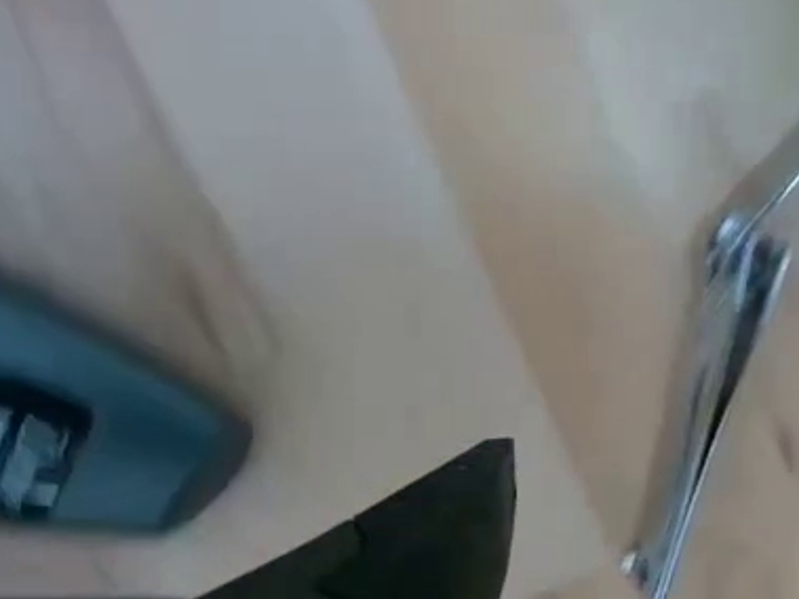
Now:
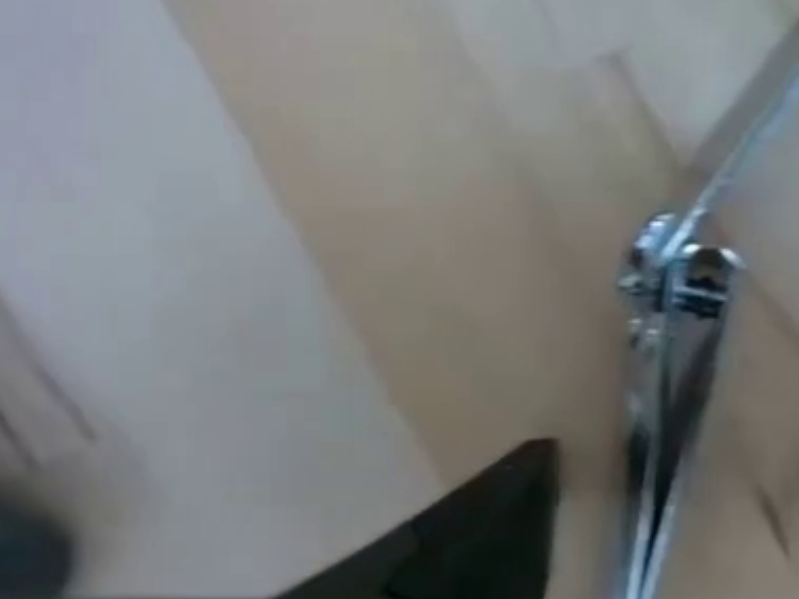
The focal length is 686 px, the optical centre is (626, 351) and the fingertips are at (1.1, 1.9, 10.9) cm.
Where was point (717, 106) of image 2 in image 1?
[770, 142]
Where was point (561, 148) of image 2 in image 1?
[660, 160]
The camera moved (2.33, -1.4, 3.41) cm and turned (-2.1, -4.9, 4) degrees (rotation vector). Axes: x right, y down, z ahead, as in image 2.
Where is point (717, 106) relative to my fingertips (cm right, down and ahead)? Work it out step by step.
In image 1: (770, 142)
Lens distortion: small
Without the rotation = (770, 142) rotated by (2.1, 4.9, -4) degrees = (818, 97)
Parallax in x = 818 - 717 = 101 px
Pixels from centre = 818 - 626 = 192 px
Depth = (focal length * move right - pixels from centre * move ahead) / parallax = (686 * 2.33 - 192 * 3.41) / 101 = (1598.38 - 654.72) / 101 = 943.66 / 101 = 9.3 cm
Right of the camera = (x - centre x) * depth / focal length = (717 - 626) * 9.3 / 686 = 1.2 cm
Down from the camera = (y - centre y) * depth / focal length = (106 - 351) * 9.3 / 686 = -3.3 cm
Offset = (right, down, depth) - fingertips = (1.2, -3.3, 9.3) - (1.1, 1.9, 10.9) = (0.1, -5.2, -1.6) cm
Is that point where the fingertips would close? no
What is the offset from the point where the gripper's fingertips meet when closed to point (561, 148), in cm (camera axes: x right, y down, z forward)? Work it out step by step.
In image 1: (660, 160)
Lens distortion: small
Without the rotation = (660, 160) rotated by (2.1, 4.9, -4) degrees = (705, 127)
Parallax in x = 705 - 561 = 144 px
Pixels from centre = 705 - 626 = 79 px
Depth = (focal length * move right - pixels from centre * move ahead) / parallax = (686 * 2.33 - 79 * 3.41) / 144 = (1598.38 - 269.39) / 144 = 1328.99 / 144 = 9.2 cm
Right of the camera = (x - centre x) * depth / focal length = (561 - 626) * 9.2 / 686 = -0.9 cm
Down from the camera = (y - centre y) * depth / focal length = (148 - 351) * 9.2 / 686 = -2.7 cm
Offset = (right, down, depth) - fingertips = (-0.9, -2.7, 9.2) - (1.1, 1.9, 10.9) = (-2.0, -4.6, -1.7) cm
Is that point where the fingertips would close? no
